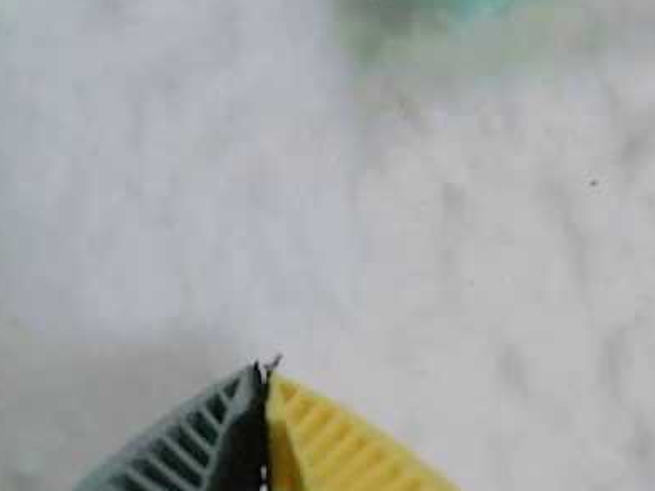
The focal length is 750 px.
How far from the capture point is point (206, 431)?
116 mm

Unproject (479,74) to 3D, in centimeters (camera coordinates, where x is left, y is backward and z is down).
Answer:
(-3.6, -18.1, -4.0)

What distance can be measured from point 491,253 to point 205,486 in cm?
9.5

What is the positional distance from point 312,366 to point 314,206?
3.7 cm

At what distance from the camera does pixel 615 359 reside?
0.17 metres

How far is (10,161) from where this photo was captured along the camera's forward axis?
0.18 m

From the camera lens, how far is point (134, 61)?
184 millimetres

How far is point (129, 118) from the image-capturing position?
0.18 meters

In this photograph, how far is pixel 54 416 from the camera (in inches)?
6.77

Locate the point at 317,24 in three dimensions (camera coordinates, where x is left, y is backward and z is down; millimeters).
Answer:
(2, -183, -53)

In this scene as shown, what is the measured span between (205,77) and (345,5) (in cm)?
3.8

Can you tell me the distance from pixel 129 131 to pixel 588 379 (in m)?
0.12

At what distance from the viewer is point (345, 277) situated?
0.17m

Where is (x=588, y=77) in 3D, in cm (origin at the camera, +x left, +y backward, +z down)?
(-6.0, -17.7, -3.9)

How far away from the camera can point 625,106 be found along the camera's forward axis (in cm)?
17.5

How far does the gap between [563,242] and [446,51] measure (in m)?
0.05

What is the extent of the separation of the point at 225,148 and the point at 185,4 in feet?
0.12

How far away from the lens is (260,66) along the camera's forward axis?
183 mm
